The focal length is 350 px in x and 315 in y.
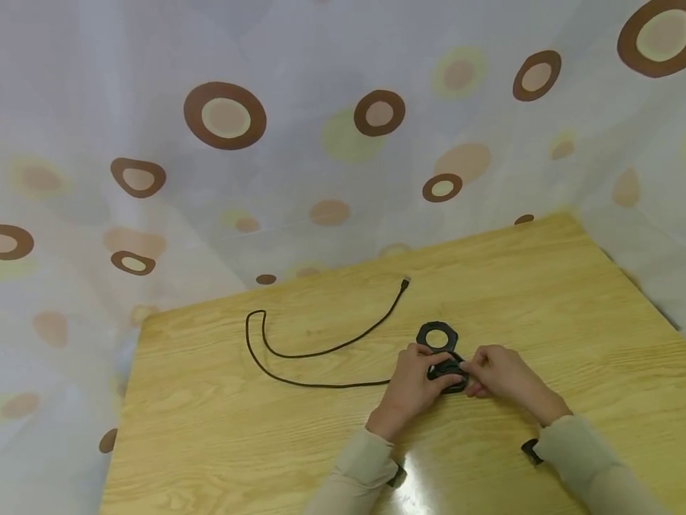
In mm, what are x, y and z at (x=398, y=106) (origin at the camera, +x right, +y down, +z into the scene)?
(78, -234, 494)

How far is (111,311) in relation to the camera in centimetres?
69.1

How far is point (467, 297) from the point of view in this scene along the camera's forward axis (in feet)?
2.231

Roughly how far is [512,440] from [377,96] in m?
0.577

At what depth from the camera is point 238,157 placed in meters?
0.513

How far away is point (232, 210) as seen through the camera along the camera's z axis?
598 mm

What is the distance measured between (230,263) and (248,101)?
36.5 centimetres

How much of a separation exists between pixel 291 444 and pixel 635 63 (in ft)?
2.618

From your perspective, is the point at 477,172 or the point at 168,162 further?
the point at 477,172

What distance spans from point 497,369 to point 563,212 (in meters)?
0.450

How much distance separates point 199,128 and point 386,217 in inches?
14.10

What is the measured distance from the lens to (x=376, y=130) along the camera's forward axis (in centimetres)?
51.6

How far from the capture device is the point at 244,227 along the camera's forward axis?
63.7cm

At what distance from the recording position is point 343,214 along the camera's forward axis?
65.4 cm

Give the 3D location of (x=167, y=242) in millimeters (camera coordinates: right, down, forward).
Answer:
(-309, -30, 636)

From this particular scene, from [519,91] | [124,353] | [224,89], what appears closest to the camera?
[224,89]

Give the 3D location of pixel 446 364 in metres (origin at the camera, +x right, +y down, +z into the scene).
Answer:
(0.170, 0.196, 0.575)

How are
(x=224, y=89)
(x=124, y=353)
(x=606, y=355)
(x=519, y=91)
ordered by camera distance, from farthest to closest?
(x=124, y=353)
(x=606, y=355)
(x=519, y=91)
(x=224, y=89)

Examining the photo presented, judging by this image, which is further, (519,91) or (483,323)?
(483,323)

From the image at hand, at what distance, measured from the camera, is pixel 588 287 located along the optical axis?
0.638 meters

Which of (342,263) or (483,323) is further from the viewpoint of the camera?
(342,263)

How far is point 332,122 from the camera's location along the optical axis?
49.7 centimetres

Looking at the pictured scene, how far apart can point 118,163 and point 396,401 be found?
1.704 ft
